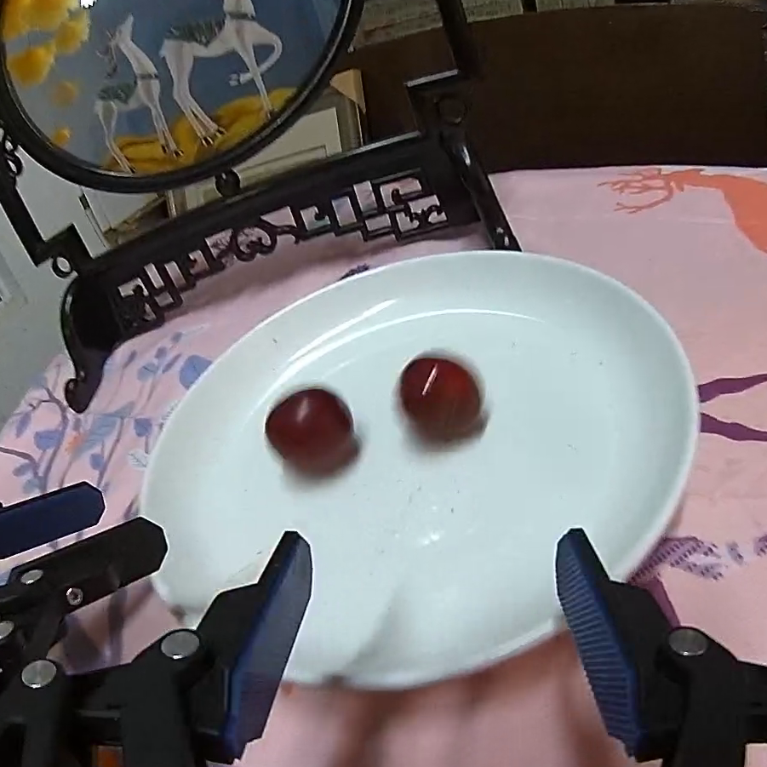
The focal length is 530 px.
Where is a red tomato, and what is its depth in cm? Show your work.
Position in the image: (309, 426)
Edges: (286, 459), (343, 402)
Apparent size = √((343 − 286)² + (459 − 402)²) = 81 px
True size ≈ 3.6 cm
Distance from the camera = focal length × true size ÷ apparent size = 530 × 3.6 ÷ 81 = 23.6 cm
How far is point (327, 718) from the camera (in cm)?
16.2
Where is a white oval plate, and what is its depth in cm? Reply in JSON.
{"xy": [432, 546], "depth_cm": 20.1}
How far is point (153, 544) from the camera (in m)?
0.145
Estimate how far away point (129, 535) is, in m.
0.138
